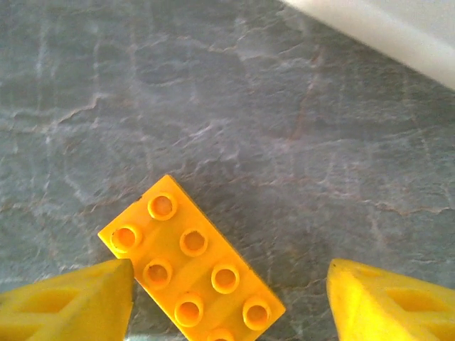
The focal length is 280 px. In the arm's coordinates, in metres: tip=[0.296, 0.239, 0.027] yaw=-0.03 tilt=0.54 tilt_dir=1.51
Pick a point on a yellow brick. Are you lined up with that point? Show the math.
Yellow brick: at (192, 263)
Where the gripper would land: (231, 272)
Gap right in the picture ≈ -0.013 m
Gap up in the picture ≈ 0.004 m
Picture right, in the arm's axes = (cos(yaw), sin(yaw)) = (cos(-0.03), sin(-0.03)) = (1.000, -0.030)
Picture up, in the arm's axes = (-sin(yaw), cos(yaw)) = (0.030, 1.000)
Move = gap right * picture right + gap up * picture up = -0.013 * (1.000, -0.030) + 0.004 * (0.030, 1.000) = (-0.013, 0.004) m
Target = tip + move = (0.296, 0.239) + (-0.013, 0.004) = (0.283, 0.243) m
Length of the move = sqrt((-0.013)^2 + 0.004^2) = 0.014 m
Lined up (within 0.02 m)? 0.014 < 0.02, so yes
